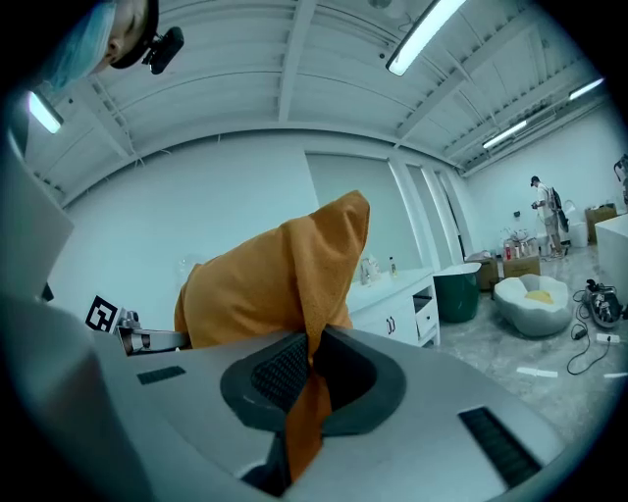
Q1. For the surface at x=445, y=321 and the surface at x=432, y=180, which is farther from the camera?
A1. the surface at x=432, y=180

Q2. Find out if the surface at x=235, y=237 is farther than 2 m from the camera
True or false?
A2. false

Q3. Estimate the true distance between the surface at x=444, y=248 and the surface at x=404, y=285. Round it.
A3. 2.3 m

